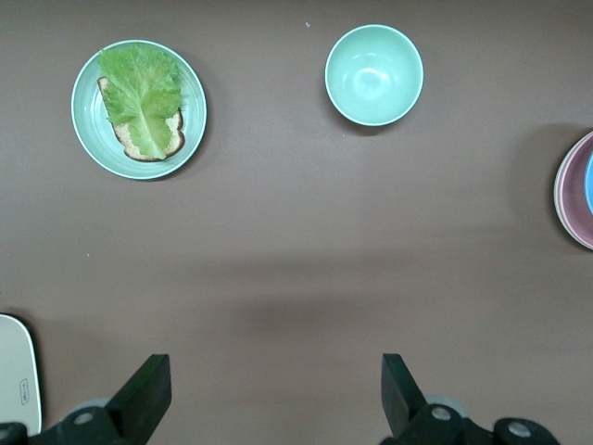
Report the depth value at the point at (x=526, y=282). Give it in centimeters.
56.9
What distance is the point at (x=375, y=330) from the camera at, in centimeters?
57.8
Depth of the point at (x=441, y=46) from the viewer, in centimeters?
53.7
